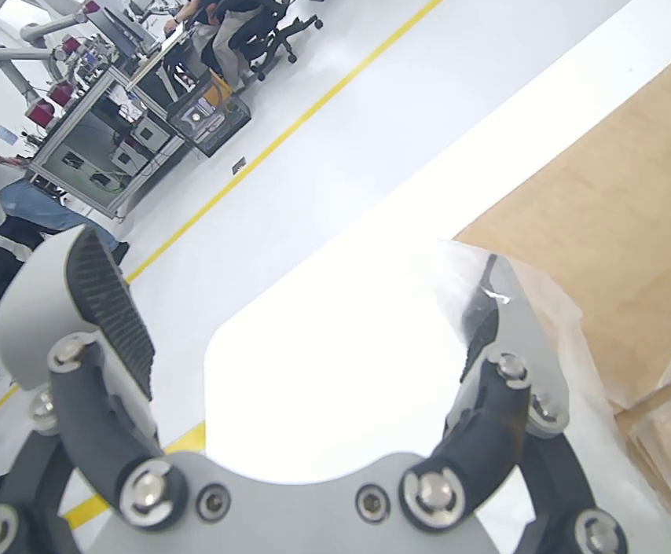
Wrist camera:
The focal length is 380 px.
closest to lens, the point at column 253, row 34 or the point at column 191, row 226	the point at column 191, row 226
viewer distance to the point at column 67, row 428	3 in
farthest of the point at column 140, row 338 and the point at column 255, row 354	the point at column 255, row 354
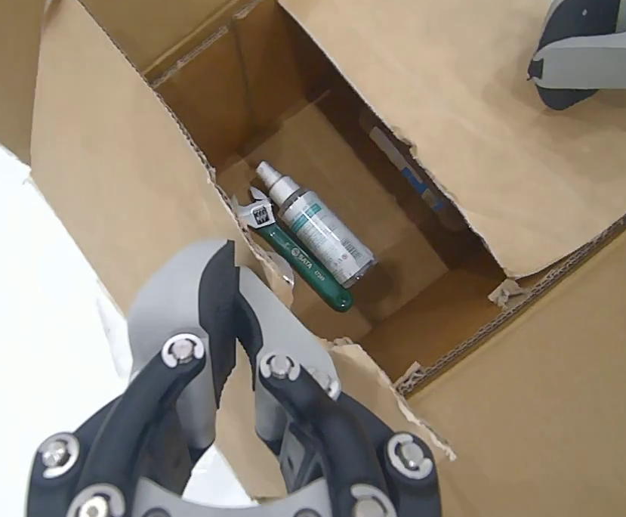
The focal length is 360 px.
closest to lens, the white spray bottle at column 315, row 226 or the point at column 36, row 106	the point at column 36, row 106
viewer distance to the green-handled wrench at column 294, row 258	14 in
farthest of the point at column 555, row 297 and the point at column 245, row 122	the point at column 245, row 122
